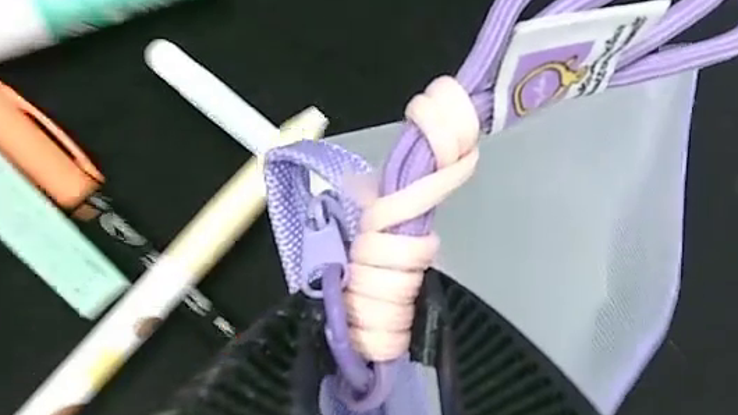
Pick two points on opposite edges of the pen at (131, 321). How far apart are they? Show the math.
True size ≈ 1.3 cm
Edges: (114, 306), (147, 336)
Size in the image = √((147 - 114)² + (336 - 306)²) = 45 px
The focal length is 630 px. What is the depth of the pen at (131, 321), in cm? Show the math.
Depth = focal length · true size / size in the image = 630 · 1.3 / 45 = 18.2 cm
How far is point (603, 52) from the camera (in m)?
0.124
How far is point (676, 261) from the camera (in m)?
0.308
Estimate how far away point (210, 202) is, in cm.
22.0
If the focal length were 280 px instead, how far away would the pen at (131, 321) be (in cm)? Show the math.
Depth = focal length · true size / size in the image = 280 · 1.3 / 45 = 8.1 cm
